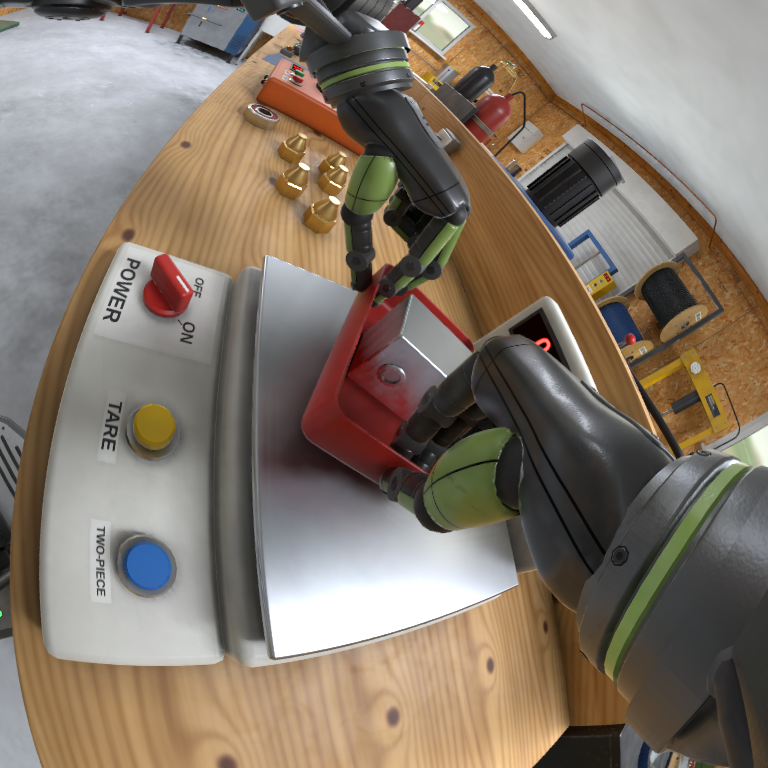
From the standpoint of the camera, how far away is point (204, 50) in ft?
8.177

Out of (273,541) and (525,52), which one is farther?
(525,52)

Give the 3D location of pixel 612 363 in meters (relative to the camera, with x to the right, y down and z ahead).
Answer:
(0.343, -0.031, 0.464)

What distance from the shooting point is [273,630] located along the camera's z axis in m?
0.143

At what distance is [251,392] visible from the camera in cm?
22.8

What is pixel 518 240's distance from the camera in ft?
2.111

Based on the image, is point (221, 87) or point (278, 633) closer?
point (278, 633)

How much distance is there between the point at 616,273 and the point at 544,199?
298.4 cm

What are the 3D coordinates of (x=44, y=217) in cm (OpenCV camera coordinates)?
(-140.3, -68.8, 89.2)

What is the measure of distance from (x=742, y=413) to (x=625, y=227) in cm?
224.1

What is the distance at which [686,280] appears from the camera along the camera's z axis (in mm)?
2450

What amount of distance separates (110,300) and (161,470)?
128mm

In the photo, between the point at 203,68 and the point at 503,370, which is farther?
the point at 203,68

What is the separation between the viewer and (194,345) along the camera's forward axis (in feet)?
0.768

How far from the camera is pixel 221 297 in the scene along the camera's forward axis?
269mm

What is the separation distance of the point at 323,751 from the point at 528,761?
33.0cm

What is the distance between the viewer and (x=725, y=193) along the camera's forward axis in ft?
5.065

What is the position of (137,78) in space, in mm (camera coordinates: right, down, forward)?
(-1919, -2378, 1586)

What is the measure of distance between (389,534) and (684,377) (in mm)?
3425

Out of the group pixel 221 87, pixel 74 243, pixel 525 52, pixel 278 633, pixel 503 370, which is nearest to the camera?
pixel 503 370

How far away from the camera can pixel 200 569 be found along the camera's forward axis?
169 mm

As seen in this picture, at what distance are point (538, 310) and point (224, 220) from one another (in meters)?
0.368

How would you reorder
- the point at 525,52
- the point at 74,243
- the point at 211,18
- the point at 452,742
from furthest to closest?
1. the point at 525,52
2. the point at 211,18
3. the point at 74,243
4. the point at 452,742
